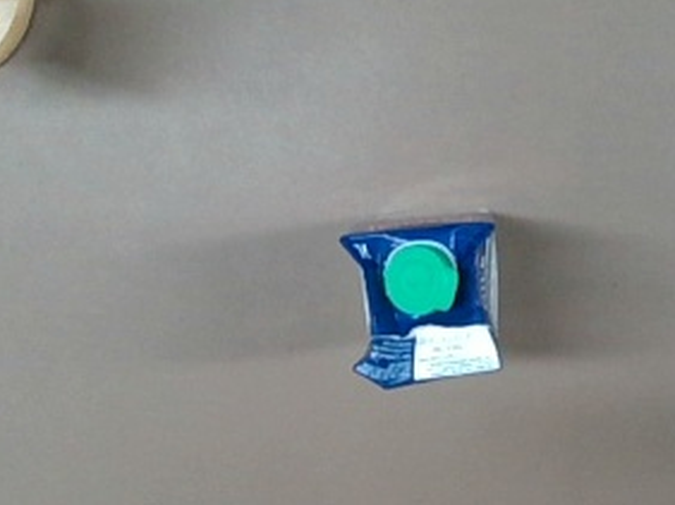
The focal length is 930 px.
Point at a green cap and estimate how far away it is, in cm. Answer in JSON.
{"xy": [420, 266], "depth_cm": 41.0}
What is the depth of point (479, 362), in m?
0.42
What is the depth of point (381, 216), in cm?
60.9
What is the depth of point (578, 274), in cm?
61.1
